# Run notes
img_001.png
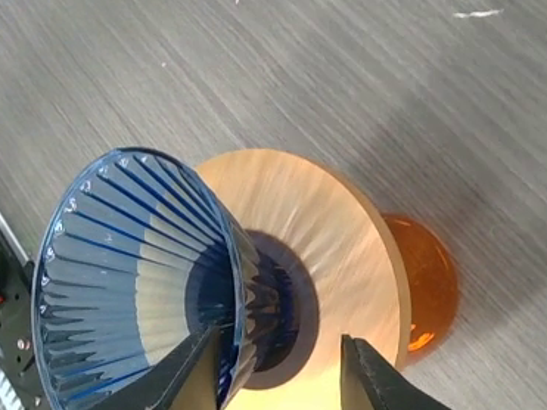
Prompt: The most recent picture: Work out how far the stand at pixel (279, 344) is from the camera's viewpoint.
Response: Estimated at 21.1 centimetres.

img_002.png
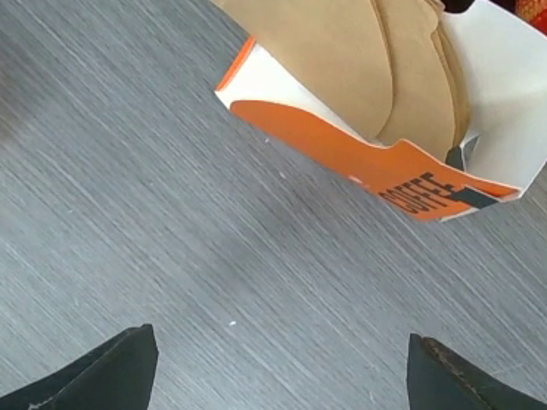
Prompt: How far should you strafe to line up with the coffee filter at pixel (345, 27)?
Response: Best guess: 2.7 centimetres to the right.

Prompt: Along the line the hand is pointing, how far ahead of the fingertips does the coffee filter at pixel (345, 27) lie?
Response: 15.9 centimetres more.

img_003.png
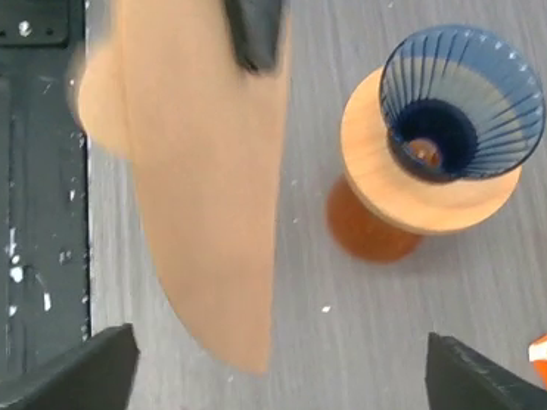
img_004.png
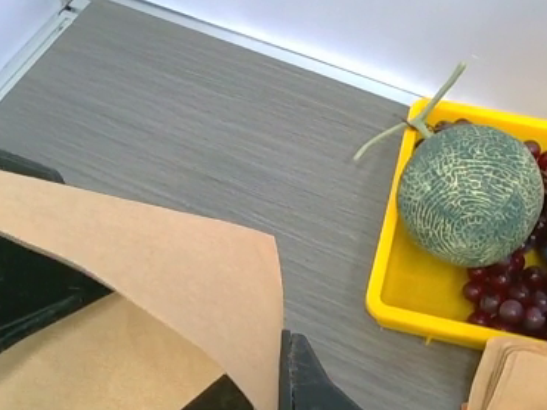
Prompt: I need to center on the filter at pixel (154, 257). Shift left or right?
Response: I'd say left.

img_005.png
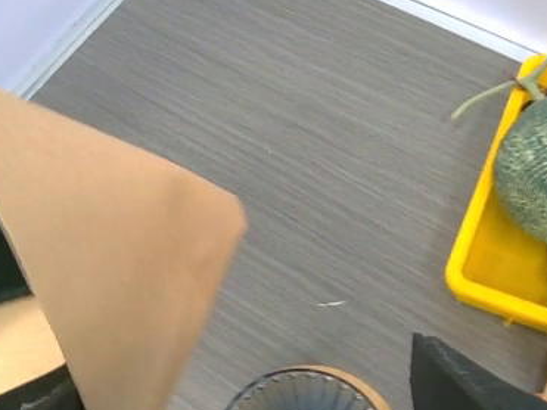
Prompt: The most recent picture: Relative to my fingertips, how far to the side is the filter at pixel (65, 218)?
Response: Estimate: 4.0 centimetres to the left.

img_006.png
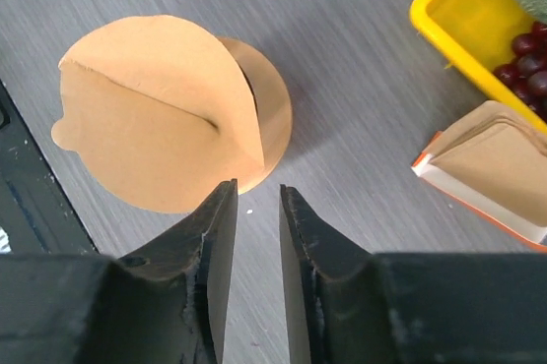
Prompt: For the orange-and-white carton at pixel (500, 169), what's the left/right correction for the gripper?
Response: Should be 19.9 centimetres to the right.

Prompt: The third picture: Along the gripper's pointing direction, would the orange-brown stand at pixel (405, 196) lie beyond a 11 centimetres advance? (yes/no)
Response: Yes

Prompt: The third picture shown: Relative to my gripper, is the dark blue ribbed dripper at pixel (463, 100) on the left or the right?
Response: Hmm, right.

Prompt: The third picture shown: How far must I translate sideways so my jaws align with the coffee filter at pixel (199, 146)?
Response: 1.8 centimetres to the left, roughly.

